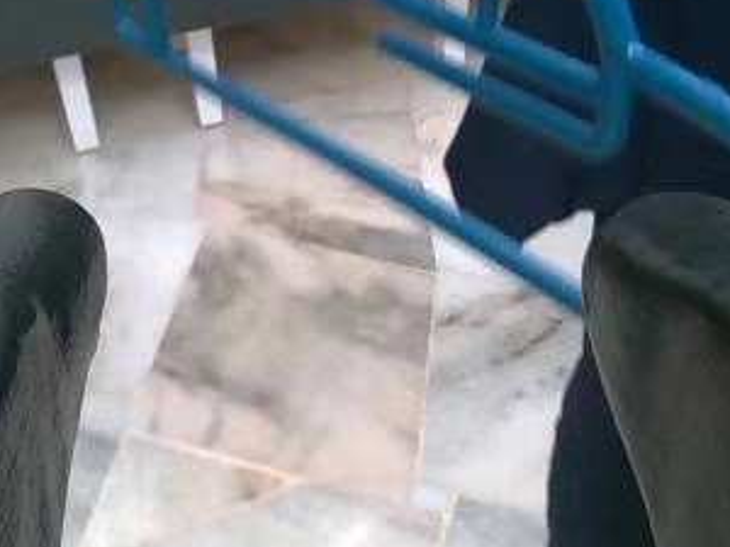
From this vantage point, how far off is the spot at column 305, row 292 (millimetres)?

1179 mm

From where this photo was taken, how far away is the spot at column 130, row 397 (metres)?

1.057 m

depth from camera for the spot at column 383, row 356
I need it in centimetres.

110.1 cm

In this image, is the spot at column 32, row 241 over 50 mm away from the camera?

Yes

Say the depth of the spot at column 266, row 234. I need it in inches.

49.5 in

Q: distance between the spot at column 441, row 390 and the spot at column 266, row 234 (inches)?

13.1 in

